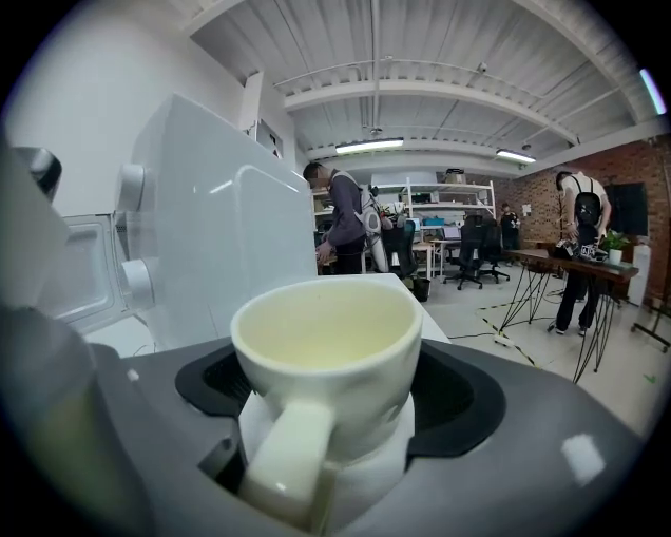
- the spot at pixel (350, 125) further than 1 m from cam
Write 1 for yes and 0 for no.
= 1
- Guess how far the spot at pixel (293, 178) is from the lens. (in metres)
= 0.258
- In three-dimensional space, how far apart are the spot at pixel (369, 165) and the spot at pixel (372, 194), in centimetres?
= 236.5
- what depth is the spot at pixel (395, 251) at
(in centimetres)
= 166.1
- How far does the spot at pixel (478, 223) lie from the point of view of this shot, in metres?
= 1.727
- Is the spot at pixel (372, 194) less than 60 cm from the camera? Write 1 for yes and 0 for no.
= 0
